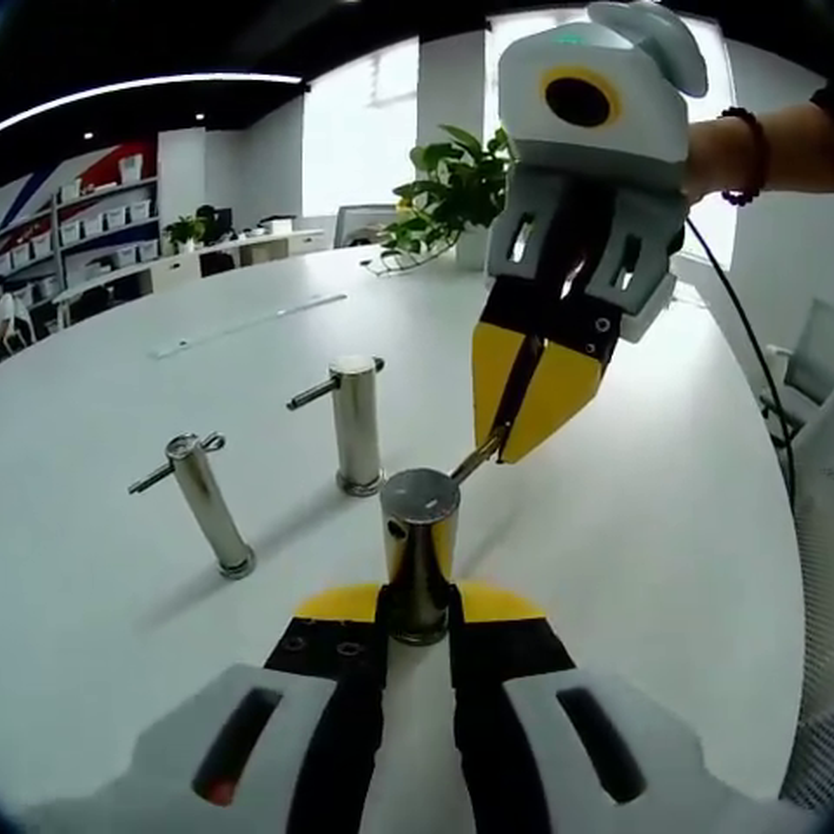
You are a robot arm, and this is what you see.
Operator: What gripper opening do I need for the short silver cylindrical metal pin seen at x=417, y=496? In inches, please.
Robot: About 0.7 inches
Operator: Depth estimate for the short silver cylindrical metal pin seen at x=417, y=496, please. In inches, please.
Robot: About 3.6 inches
